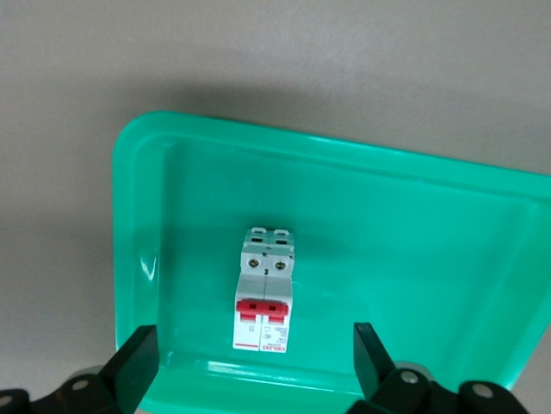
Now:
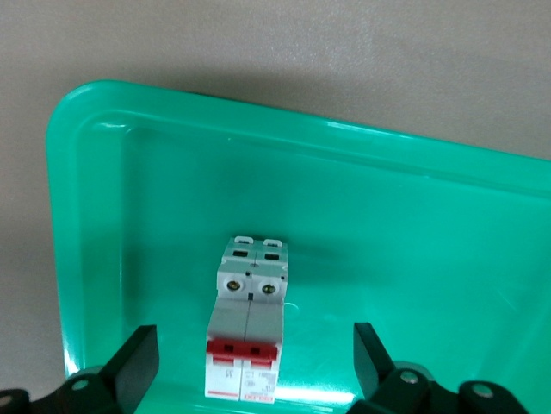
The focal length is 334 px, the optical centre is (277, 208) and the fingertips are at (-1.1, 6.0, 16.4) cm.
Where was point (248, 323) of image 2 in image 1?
[266, 289]
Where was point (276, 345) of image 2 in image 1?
[287, 304]
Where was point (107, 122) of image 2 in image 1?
[158, 141]
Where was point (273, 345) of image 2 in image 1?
[285, 304]
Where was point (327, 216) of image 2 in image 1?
[325, 210]
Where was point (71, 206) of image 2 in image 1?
[129, 205]
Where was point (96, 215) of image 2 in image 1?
[146, 211]
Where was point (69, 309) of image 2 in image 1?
[122, 287]
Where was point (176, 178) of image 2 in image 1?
[206, 181]
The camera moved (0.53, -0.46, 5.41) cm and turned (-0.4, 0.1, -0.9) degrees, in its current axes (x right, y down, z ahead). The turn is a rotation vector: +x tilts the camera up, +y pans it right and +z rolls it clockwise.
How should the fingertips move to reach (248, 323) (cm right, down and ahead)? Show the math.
Same point in image 1: (266, 289)
Lens distortion: small
Without the rotation = (266, 289) rotated by (0.4, -0.1, 0.9) degrees = (264, 286)
Shift in y = 286 - 323 = -37 px
Pixels from centre = 286 - 208 = 78 px
Depth = (focal length * move down - pixels from centre * move ahead) / shift = (334 * (-0.46) - 78 * 5.41) / (-37) = (-153.64 - 421.98) / (-37) = -575.62 / (-37) = 15.6 cm
Right of the camera = (x - centre x) * depth / focal length = (248 - 277) * 15.6 / 334 = -1.4 cm
Down from the camera = (y - centre y) * depth / focal length = (323 - 208) * 15.6 / 334 = 5.4 cm
From the fingertips = (right, down, depth) - fingertips = (-1.4, 5.4, 15.6) - (-1.1, 6.0, 16.4) = (-0.3, -0.6, -0.8) cm
Between the fingers? yes
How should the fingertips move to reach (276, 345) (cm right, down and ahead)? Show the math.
Same point in image 1: (287, 304)
Lens distortion: small
Without the rotation = (287, 304) rotated by (0.4, -0.1, 0.9) degrees = (285, 302)
Shift in y = 302 - 345 = -43 px
Pixels from centre = 302 - 208 = 94 px
Depth = (focal length * move down - pixels from centre * move ahead) / shift = (334 * (-0.46) - 94 * 5.41) / (-43) = (-153.64 - 508.54) / (-43) = -662.18 / (-43) = 15.4 cm
Right of the camera = (x - centre x) * depth / focal length = (276 - 277) * 15.4 / 334 = 0.0 cm
Down from the camera = (y - centre y) * depth / focal length = (345 - 208) * 15.4 / 334 = 6.3 cm
From the fingertips = (right, down, depth) - fingertips = (0.0, 6.3, 15.4) - (-1.1, 6.0, 16.4) = (1.1, 0.3, -1.0) cm
Between the fingers? yes
